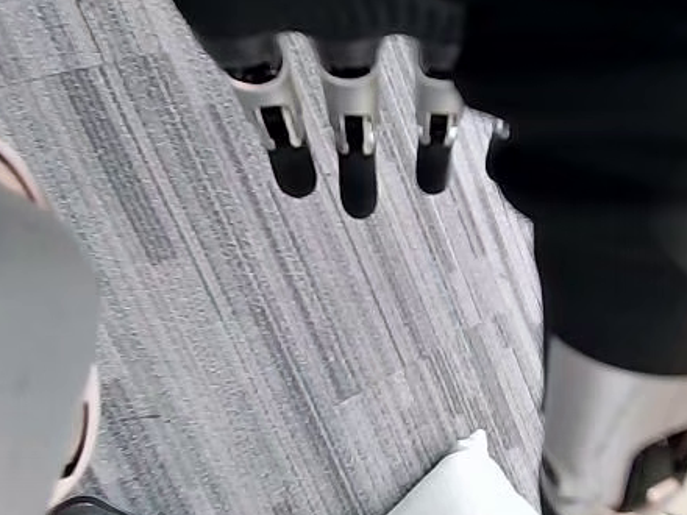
### Depth to pixel x=406, y=231, please. [inches]
26.4 inches

### How far apart are pixel x=406, y=231 and pixel x=175, y=237 in real space, point to point in inches?
11.7 inches

### Need depth of pixel x=478, y=451 from the camera. [inches]
24.7 inches

### Estimate the true distance between pixel x=161, y=192 and pixel x=200, y=92. [inches]
4.9 inches

### Taking depth into account, what's the distance between pixel x=270, y=211 and pixel x=676, y=372 in inches?
22.3 inches

### Given pixel x=175, y=237 and pixel x=676, y=372, return the one closer to the camera.
Pixel x=676, y=372

